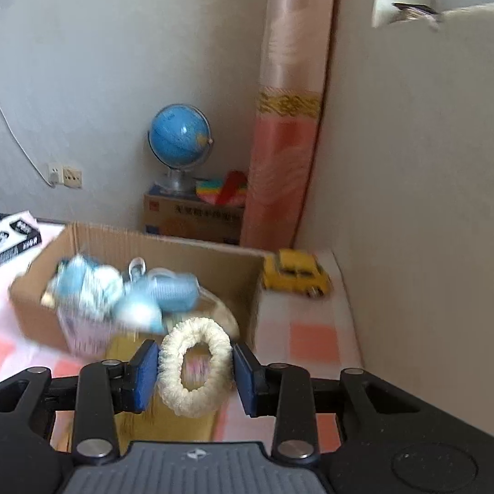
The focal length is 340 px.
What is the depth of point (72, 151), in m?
1.26
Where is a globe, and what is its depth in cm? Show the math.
Pixel: (181, 141)
Endpoints: (154, 154), (212, 140)
Size in pixels = sqrt((212 - 154)**2 + (154 - 140)**2) = 60 px
Actual size ~ 19.0 cm
Depth = focal length * actual size / size in pixels = 340 * 19.0 / 60 = 107.7 cm
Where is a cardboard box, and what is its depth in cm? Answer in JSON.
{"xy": [183, 215], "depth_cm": 108.1}
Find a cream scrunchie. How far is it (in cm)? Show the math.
Pixel: (191, 404)
Endpoints: (195, 317), (195, 417)
Size in pixels = 417 - 317 = 100 px
Actual size ~ 4.1 cm
Depth = focal length * actual size / size in pixels = 340 * 4.1 / 100 = 13.9 cm
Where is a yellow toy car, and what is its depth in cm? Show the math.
Pixel: (290, 269)
Endpoints: (294, 292), (302, 251)
Size in pixels = sqrt((302 - 294)**2 + (292 - 251)**2) = 42 px
Actual size ~ 5.3 cm
Depth = focal length * actual size / size in pixels = 340 * 5.3 / 42 = 42.9 cm
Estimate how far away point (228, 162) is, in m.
1.20
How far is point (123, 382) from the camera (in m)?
0.10
